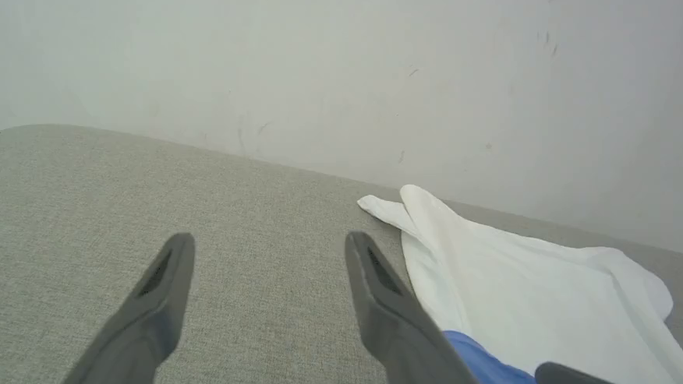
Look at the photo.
Input: Depth reading at the garment at (536, 292)? Use millimeters. A rough figure will do.
Output: 343 millimeters
Input: Depth reading at the pale wall at (286, 35)? Use millimeters. A rough figure will do.
Output: 546 millimeters
Input: Depth reading at the spot at pixel (209, 3)? Use millimeters. A rough figure will do.
Output: 517 millimeters
Input: Depth reading at the spot at pixel (420, 207)? Use millimeters. A rough figure will do.
Output: 392 millimeters
